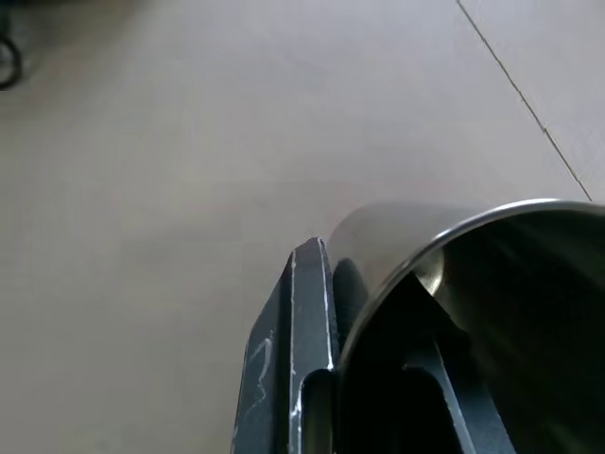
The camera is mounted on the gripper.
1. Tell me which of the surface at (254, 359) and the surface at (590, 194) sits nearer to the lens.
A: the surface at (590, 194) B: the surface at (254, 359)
B
